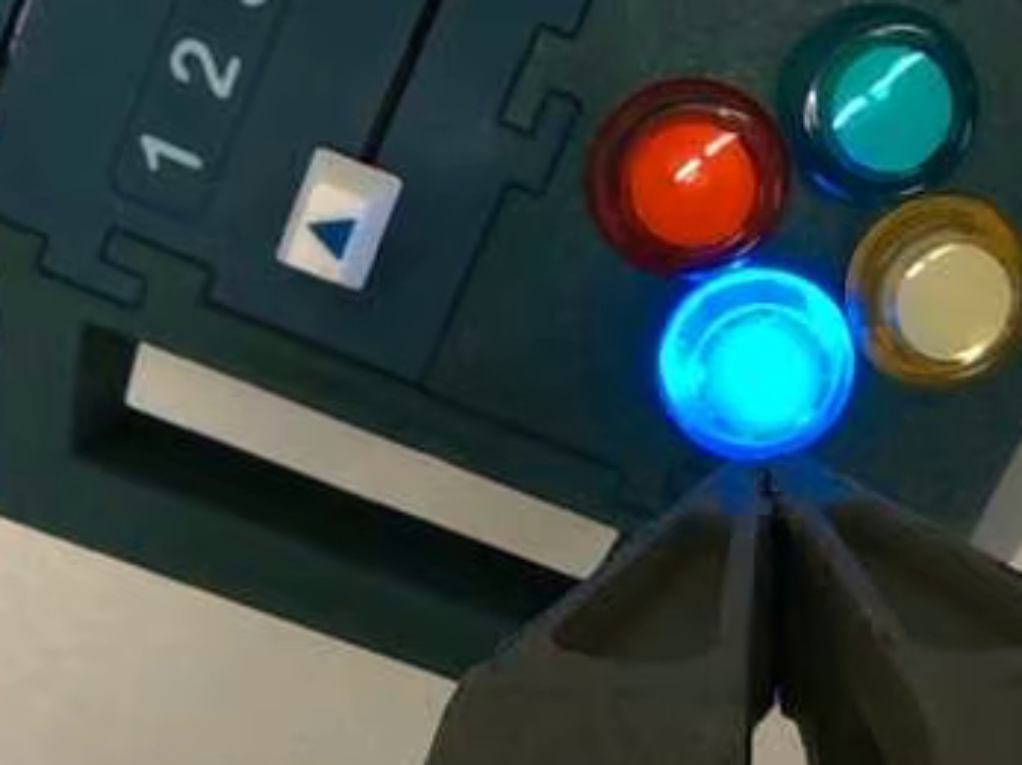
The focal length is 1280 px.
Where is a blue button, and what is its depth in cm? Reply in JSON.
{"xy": [758, 351], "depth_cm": 20.7}
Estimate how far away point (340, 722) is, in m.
0.315
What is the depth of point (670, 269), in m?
0.208
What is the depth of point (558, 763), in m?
0.074
